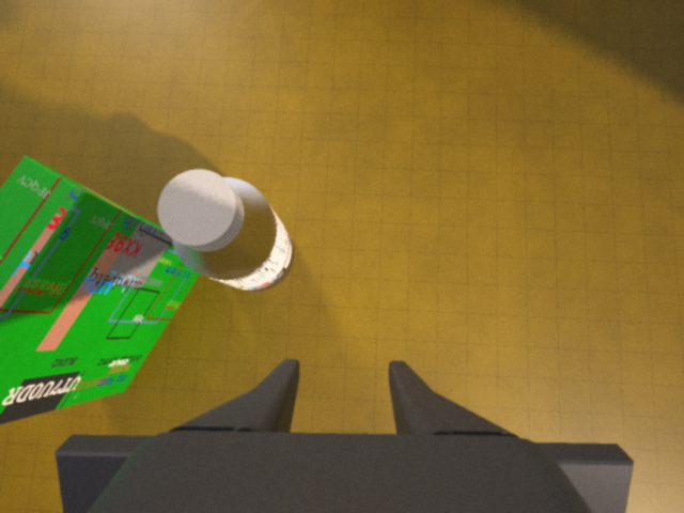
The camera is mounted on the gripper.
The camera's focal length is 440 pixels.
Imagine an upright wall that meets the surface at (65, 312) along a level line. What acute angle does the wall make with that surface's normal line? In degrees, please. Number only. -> 90
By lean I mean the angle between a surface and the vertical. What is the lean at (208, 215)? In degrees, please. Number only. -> 90
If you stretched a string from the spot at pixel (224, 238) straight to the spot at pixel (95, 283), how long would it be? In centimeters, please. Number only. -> 5.6
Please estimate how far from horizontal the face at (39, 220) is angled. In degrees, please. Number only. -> 0
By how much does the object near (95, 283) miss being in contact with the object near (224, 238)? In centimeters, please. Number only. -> 0.5
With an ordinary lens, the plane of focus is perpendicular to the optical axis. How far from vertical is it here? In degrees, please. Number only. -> 81
